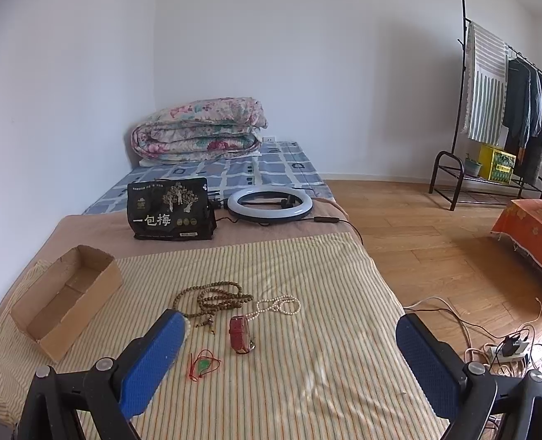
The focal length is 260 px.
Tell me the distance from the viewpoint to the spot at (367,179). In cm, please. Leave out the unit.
196.2
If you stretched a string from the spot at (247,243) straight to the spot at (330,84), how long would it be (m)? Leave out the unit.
1.497
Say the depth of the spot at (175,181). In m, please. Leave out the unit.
0.589
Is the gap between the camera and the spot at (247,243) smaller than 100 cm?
Yes
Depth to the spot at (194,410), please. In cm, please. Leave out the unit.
25.6
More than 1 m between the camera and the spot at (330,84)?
Yes
